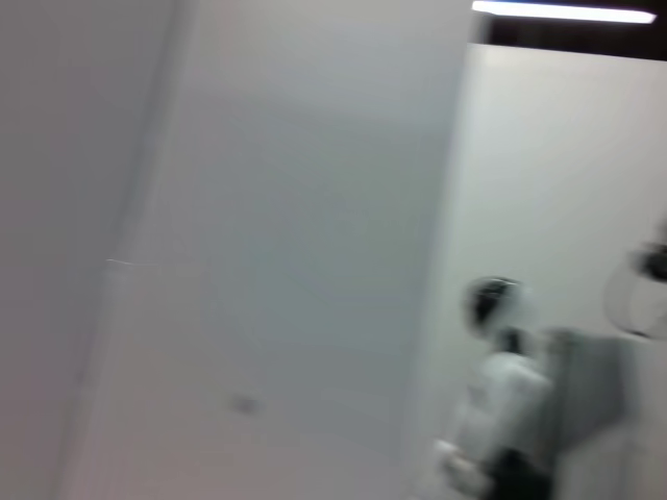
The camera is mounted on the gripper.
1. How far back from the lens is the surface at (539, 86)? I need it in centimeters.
265.1 centimeters
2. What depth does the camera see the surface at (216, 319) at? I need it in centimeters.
78.2 centimeters
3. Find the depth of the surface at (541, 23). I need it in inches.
111.3 inches
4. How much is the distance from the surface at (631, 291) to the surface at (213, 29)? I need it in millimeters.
2174 millimeters
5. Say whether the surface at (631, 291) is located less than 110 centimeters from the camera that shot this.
nope
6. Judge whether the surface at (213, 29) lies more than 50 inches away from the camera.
nope
